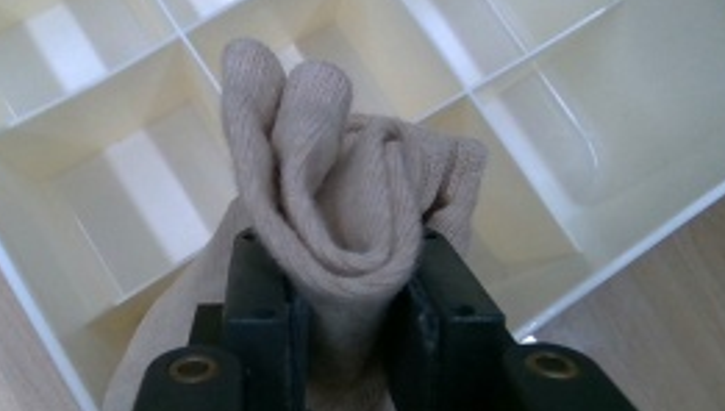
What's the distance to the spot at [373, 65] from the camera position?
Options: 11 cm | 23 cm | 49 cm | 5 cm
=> 23 cm
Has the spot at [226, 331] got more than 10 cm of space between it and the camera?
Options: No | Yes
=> No
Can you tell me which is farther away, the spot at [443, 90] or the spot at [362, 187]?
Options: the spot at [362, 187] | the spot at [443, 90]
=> the spot at [443, 90]
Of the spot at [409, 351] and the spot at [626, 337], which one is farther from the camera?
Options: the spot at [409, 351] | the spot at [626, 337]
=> the spot at [626, 337]
